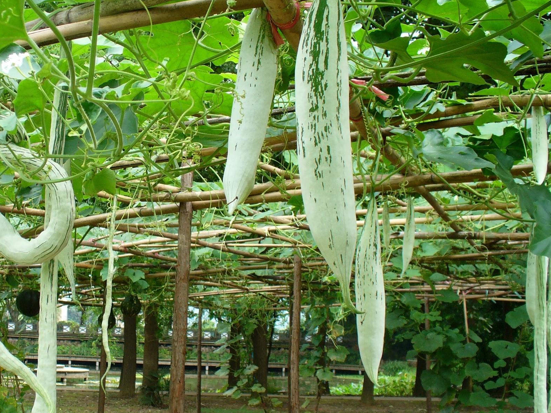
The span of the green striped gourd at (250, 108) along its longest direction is 0.37 m.
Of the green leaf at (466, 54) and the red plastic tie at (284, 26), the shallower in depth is the red plastic tie.
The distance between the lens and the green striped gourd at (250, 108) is 1.37 m.
